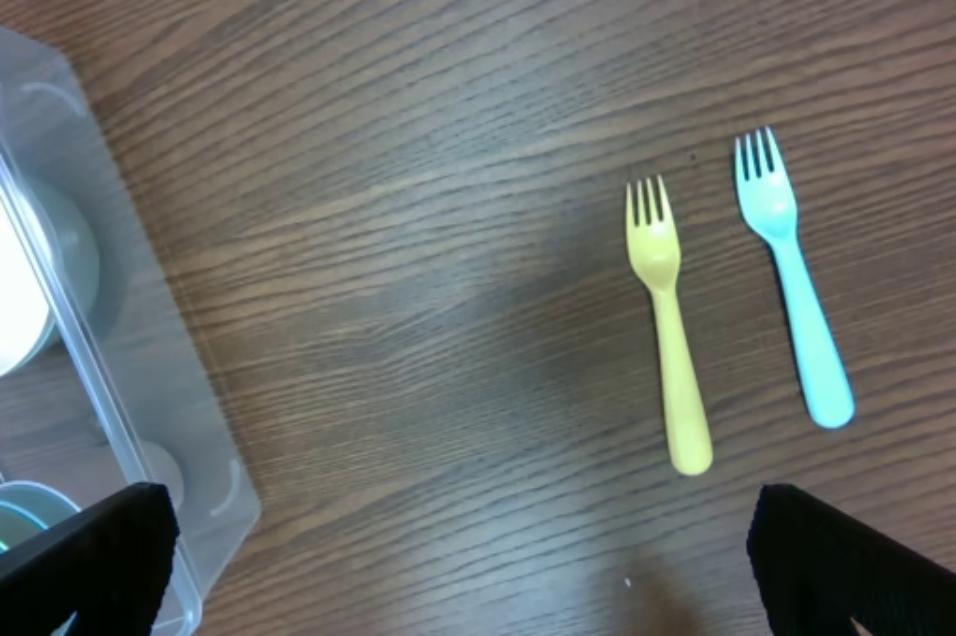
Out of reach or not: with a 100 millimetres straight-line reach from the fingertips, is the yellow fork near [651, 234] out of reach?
yes
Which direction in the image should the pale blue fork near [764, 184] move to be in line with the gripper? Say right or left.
left
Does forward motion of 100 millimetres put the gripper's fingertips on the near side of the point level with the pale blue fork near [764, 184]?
yes
